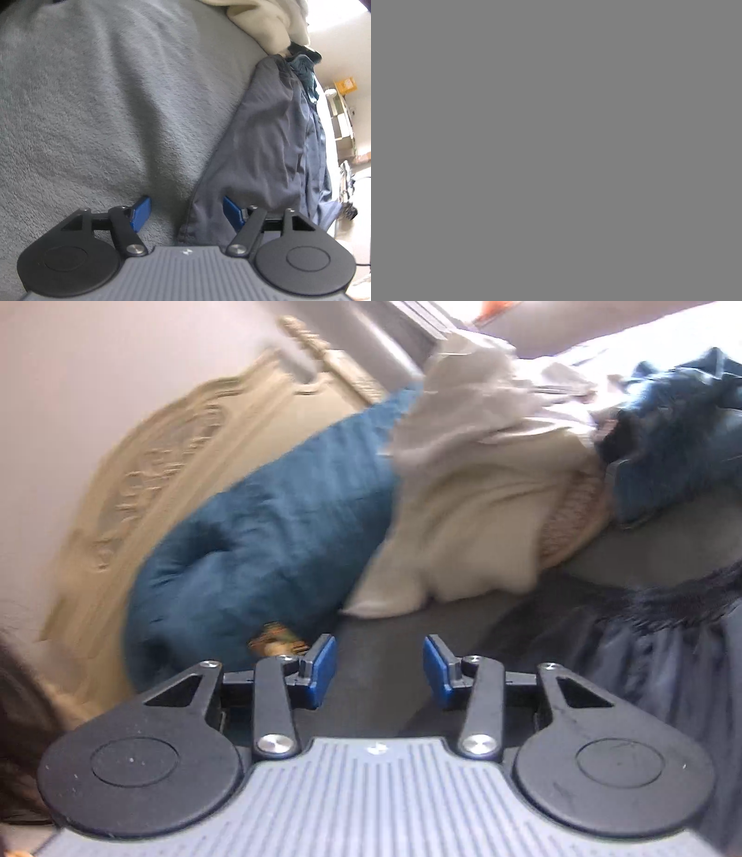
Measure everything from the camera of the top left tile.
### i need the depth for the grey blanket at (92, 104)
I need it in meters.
0.120 meters

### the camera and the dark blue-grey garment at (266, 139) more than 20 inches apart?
no

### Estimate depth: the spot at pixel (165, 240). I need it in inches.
5.4 inches

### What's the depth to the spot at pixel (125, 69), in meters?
0.138 meters

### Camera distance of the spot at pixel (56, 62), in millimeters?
100 millimeters

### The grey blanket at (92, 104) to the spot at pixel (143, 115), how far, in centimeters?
4.6 centimeters

